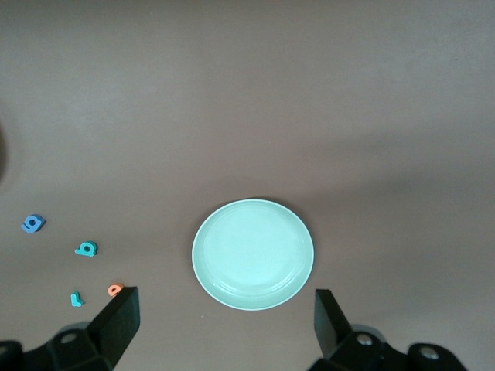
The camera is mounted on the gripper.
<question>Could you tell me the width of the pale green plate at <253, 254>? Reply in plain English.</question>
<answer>Around 19.9 centimeters across.</answer>
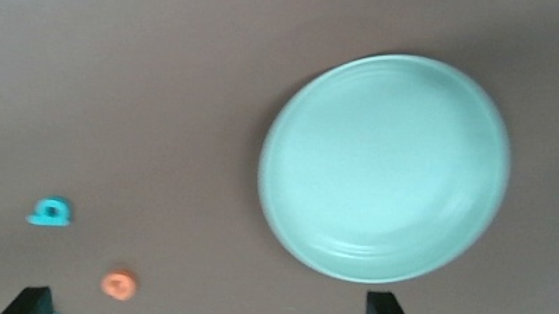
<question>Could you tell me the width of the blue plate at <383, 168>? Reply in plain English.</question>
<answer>Around 20.1 centimeters across.</answer>
